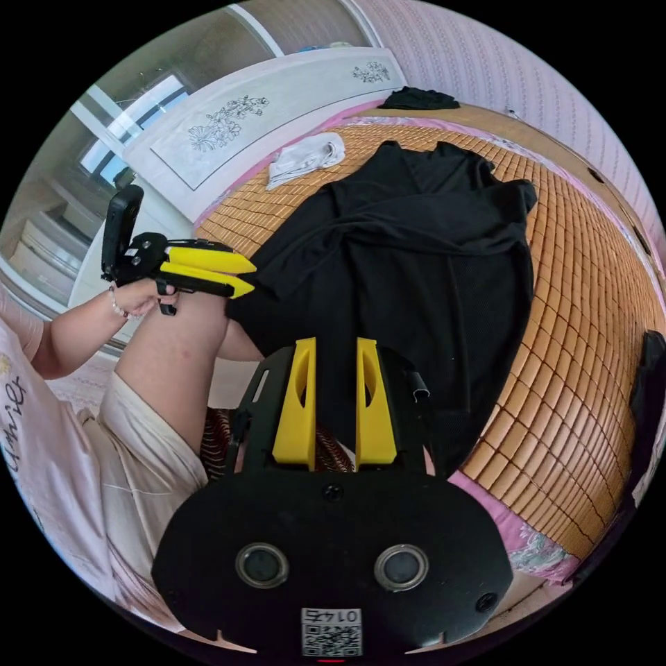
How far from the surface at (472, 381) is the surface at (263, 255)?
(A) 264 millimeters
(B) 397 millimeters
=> B
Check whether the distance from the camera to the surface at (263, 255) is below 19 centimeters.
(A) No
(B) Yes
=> A
